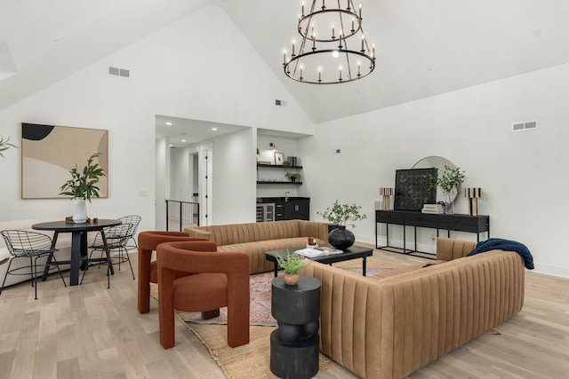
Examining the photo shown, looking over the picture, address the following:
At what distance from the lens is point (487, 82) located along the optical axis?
5.58m

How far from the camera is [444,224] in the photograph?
5.71 m

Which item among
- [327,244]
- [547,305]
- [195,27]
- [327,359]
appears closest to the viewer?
[327,359]

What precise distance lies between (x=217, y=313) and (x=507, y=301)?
270 centimetres

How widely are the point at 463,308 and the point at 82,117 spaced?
20.8 ft

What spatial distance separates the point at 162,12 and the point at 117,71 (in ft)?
4.67

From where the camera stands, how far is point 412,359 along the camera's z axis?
6.84 feet

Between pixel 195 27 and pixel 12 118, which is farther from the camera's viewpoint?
pixel 195 27

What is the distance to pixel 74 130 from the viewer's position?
5668 millimetres

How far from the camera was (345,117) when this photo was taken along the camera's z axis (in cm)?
820

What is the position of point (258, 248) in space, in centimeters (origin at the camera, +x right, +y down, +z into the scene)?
(-38, 86, 469)

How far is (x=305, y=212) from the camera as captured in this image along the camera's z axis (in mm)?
9211

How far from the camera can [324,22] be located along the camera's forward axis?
609 cm

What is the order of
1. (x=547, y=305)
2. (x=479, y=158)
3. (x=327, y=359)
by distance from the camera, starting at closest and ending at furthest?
(x=327, y=359) → (x=547, y=305) → (x=479, y=158)

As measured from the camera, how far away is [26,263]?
4461 millimetres

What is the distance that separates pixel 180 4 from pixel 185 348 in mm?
5535

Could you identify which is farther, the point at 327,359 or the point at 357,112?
the point at 357,112

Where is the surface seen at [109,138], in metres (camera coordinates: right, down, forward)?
(-3.23, -0.95, 6.02)

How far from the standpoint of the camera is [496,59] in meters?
5.15

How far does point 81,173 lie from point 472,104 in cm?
702

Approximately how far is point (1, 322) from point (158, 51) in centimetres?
525

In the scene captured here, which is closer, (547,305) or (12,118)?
(547,305)

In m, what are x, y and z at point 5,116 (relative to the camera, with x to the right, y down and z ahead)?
(-4.42, -1.16, 5.16)
